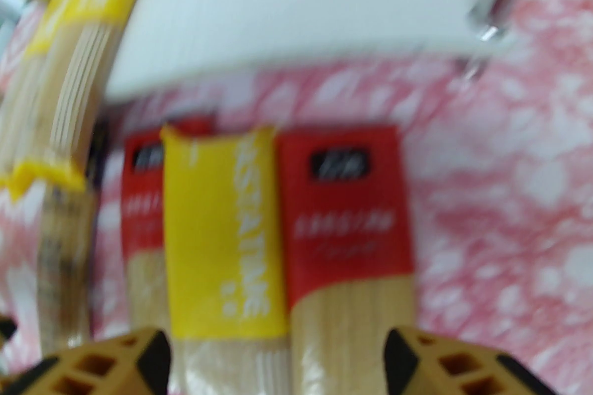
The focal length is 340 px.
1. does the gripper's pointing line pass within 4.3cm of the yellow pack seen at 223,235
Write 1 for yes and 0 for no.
0
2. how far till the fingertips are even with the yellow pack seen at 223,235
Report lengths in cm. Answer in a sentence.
Moving straight along its axis, the tool tip reaches the level of the yellow pack seen at 223,235 after 12.1cm.
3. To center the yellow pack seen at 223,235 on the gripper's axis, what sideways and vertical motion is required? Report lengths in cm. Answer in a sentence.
The in-plane displacement from the gripper axis to the yellow pack seen at 223,235 amounts to 3.7cm left and 4.1cm down.
